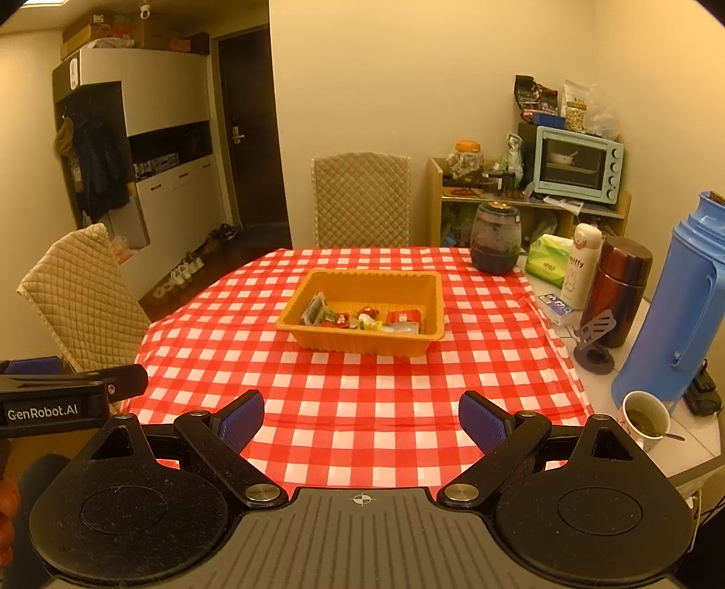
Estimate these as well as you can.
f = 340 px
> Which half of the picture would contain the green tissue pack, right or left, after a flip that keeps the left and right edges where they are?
right
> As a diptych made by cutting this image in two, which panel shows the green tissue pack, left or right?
right
